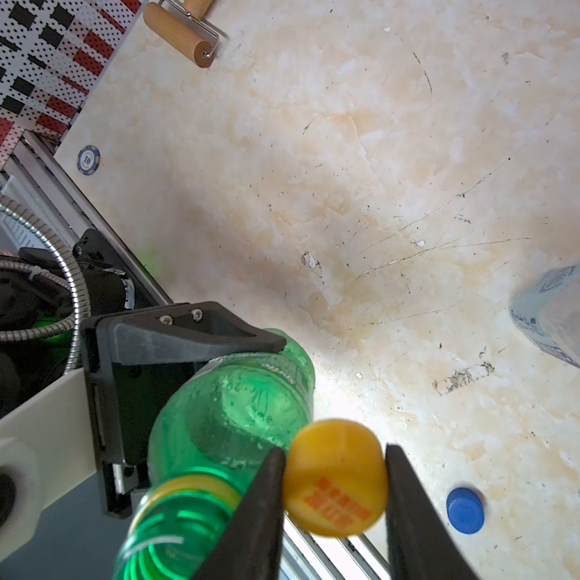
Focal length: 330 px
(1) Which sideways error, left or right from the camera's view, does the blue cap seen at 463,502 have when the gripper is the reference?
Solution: right
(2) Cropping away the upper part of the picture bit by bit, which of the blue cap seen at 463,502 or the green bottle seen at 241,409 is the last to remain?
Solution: the blue cap
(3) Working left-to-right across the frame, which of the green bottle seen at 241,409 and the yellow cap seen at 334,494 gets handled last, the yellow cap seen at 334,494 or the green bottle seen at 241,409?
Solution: the yellow cap
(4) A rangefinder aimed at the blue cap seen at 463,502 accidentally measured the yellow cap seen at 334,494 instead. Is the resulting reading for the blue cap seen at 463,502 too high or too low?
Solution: too low
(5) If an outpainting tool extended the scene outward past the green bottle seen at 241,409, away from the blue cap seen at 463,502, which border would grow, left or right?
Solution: left
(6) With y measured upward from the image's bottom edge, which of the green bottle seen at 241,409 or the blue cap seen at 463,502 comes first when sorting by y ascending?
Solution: the blue cap
